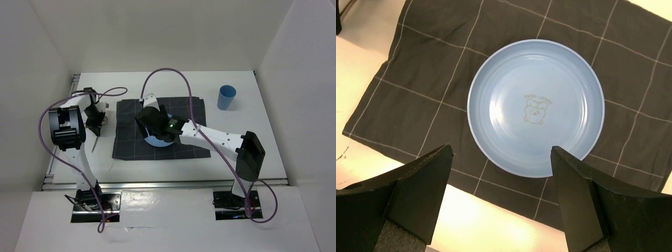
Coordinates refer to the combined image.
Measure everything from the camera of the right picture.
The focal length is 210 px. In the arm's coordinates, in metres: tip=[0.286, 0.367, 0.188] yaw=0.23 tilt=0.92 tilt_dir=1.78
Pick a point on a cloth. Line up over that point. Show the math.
Cloth: at (415, 69)
Spot straight below the gripper: (502, 142)
Gap right in the image ≈ -0.131 m
Gap up in the image ≈ 0.110 m
Image right, in the arm's axes = (cos(yaw), sin(yaw)) = (cos(0.23), sin(0.23)) = (0.974, 0.228)
Image up, in the arm's axes = (-sin(yaw), cos(yaw)) = (-0.228, 0.974)
Move = gap right × image right + gap up × image up = -0.131 × (0.974, 0.228) + 0.110 × (-0.228, 0.974) = (-0.153, 0.077) m
New position = tip + move = (0.286, 0.367) + (-0.153, 0.077) = (0.133, 0.444) m
Length of the move = √((-0.153)² + 0.077²) = 0.171 m
Lined up before moving (within 0.02 m)? 0.171 ≥ 0.02, so no
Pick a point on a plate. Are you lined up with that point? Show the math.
Plate: at (535, 107)
Spot straight below the gripper: (502, 142)
Gap right in the image ≈ 0.051 m
Gap up in the image ≈ 0.054 m
Image right, in the arm's axes = (cos(yaw), sin(yaw)) = (cos(0.23), sin(0.23)) = (0.974, 0.228)
Image up, in the arm's axes = (-sin(yaw), cos(yaw)) = (-0.228, 0.974)
Move = gap right × image right + gap up × image up = 0.051 × (0.974, 0.228) + 0.054 × (-0.228, 0.974) = (0.037, 0.064) m
New position = tip + move = (0.286, 0.367) + (0.037, 0.064) = (0.323, 0.431) m
Length of the move = √(0.037² + 0.064²) = 0.074 m
Lined up (within 0.02 m)? 0.074 ≥ 0.02, so no
